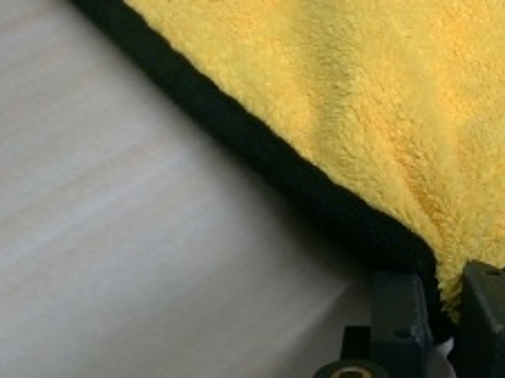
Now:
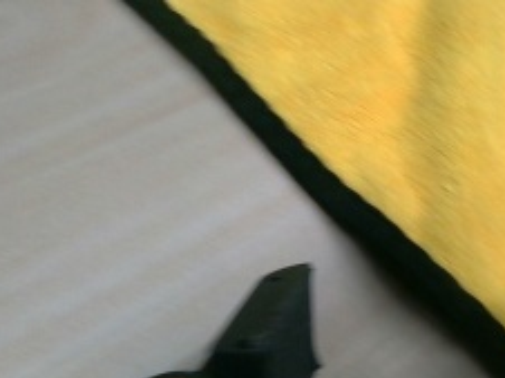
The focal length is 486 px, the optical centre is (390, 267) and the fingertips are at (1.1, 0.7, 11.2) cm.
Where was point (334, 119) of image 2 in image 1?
[213, 31]
